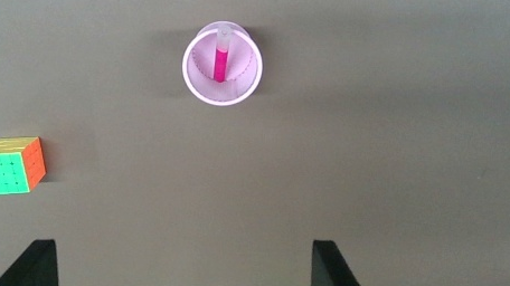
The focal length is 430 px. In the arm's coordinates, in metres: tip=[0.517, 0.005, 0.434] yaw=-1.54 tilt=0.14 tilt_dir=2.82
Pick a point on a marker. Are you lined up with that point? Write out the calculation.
Marker: at (220, 64)
Spot straight below the gripper: (219, 79)
Error right in the image ~ 0.003 m
Error up in the image ~ 0.024 m
Image right, in the arm's axes = (cos(yaw), sin(yaw)) = (cos(-1.54), sin(-1.54)) = (0.031, -1.000)
Image up, in the arm's axes = (-sin(yaw), cos(yaw)) = (1.000, 0.031)
Move = error right * image right + error up * image up = 0.003 * (0.031, -1.000) + 0.024 * (1.000, 0.031) = (0.024, -0.002) m
New position = tip + move = (0.517, 0.005) + (0.024, -0.002) = (0.541, 0.003) m
Distance to move = sqrt(0.024**2 + (-0.002)**2) = 0.024 m
Lined up (within 0.02 m)? 0.024 >= 0.02, so no
